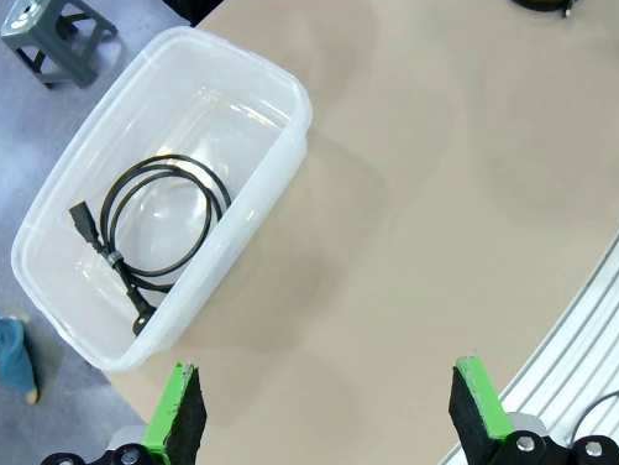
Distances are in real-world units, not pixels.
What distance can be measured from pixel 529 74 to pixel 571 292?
10.60 inches

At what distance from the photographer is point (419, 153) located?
0.488 metres

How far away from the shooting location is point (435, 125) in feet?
1.616

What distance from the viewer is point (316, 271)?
479mm

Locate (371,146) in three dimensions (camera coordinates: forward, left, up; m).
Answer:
(0.500, -0.069, 0.098)

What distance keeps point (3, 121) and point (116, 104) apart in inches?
77.19

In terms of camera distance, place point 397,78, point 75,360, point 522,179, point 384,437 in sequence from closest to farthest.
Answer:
point 384,437, point 522,179, point 397,78, point 75,360

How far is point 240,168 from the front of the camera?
1.690ft

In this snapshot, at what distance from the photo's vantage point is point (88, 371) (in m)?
1.452

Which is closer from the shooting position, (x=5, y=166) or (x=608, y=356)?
(x=608, y=356)

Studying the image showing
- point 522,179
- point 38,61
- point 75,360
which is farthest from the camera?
point 38,61

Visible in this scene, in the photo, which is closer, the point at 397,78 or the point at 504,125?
the point at 504,125

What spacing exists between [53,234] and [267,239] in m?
0.253

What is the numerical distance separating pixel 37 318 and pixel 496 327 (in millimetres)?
1715

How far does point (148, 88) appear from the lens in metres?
0.480

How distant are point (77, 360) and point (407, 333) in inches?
57.28

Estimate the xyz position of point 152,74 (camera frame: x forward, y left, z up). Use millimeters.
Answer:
(468, 178, 180)

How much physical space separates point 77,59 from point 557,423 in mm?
1969

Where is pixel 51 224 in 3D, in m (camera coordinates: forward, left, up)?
(0.454, 0.295, 0.012)

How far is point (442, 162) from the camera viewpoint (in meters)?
0.481

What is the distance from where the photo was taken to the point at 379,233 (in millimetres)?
476

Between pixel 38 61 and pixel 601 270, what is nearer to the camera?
pixel 601 270

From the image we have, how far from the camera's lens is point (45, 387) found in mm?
1471
